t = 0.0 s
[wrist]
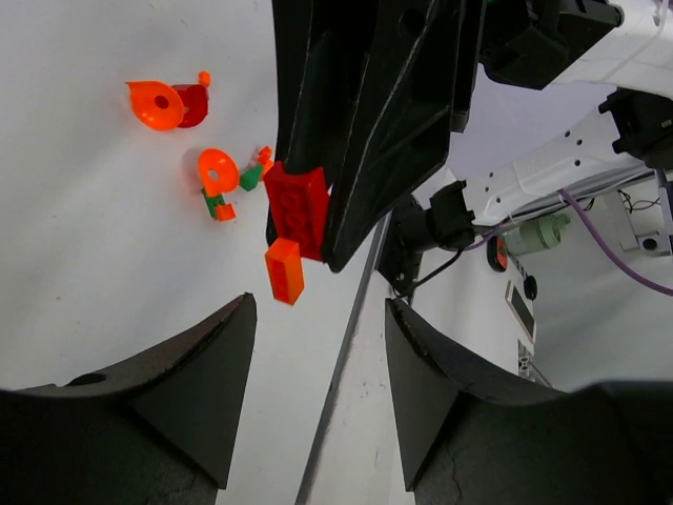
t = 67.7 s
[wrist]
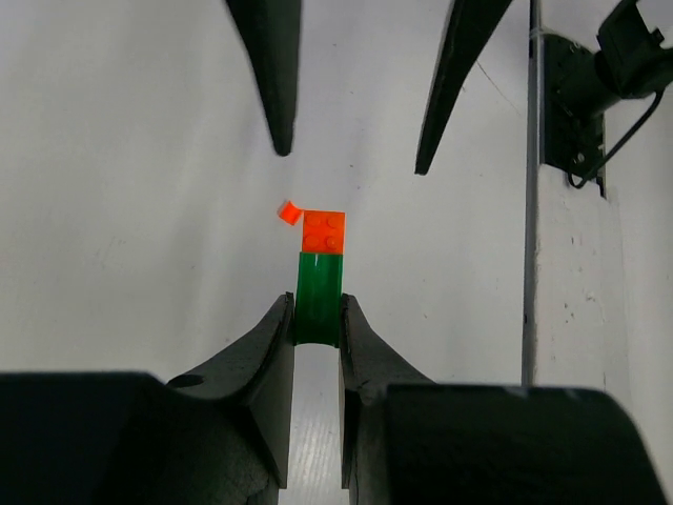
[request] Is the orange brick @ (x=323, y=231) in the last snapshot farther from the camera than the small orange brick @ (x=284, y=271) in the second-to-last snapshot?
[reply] Yes.
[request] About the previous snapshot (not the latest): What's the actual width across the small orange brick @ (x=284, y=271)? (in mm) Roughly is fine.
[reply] 11 mm.
